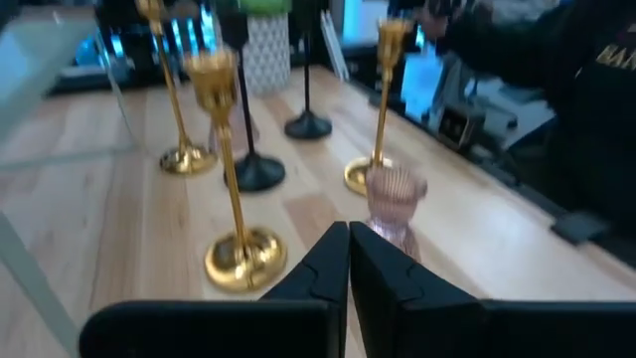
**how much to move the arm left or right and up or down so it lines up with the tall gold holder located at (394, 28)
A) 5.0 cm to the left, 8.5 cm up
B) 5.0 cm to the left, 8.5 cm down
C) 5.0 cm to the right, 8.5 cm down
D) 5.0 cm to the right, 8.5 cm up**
D

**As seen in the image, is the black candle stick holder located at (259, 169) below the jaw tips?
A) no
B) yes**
A

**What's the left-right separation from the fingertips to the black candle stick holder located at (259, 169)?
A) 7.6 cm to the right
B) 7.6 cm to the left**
B

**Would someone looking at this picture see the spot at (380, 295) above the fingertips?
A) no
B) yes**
A

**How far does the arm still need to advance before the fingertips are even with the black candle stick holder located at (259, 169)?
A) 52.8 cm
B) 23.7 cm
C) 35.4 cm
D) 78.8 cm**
B

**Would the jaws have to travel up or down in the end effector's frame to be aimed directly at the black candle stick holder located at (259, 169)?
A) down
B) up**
A

